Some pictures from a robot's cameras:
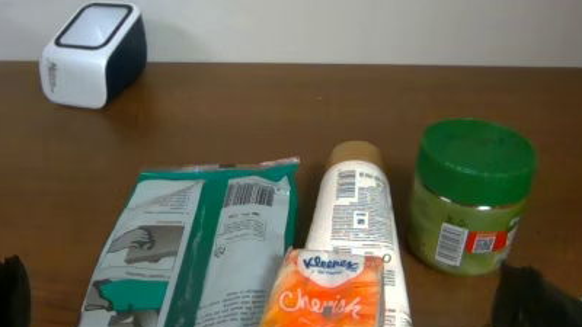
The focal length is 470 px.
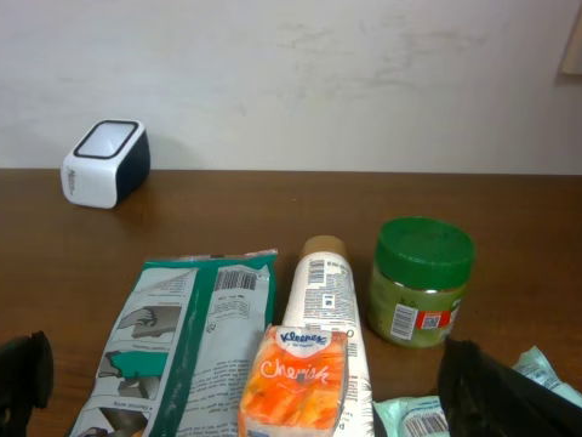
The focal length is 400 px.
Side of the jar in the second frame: right.
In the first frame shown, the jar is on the right.
